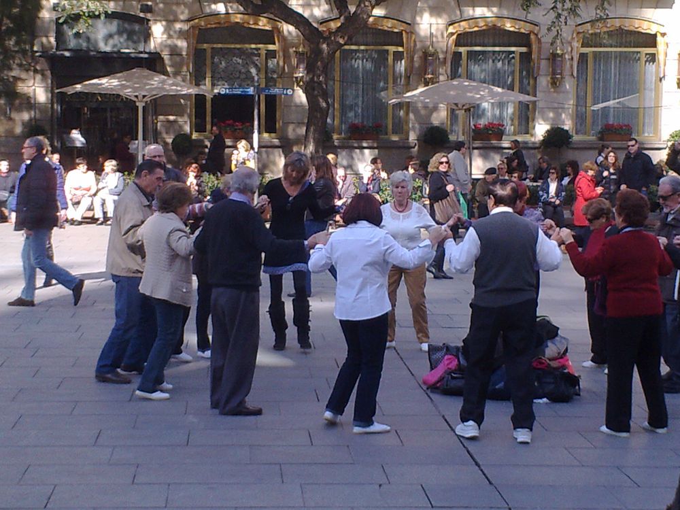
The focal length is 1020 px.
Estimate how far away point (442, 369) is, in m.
7.80
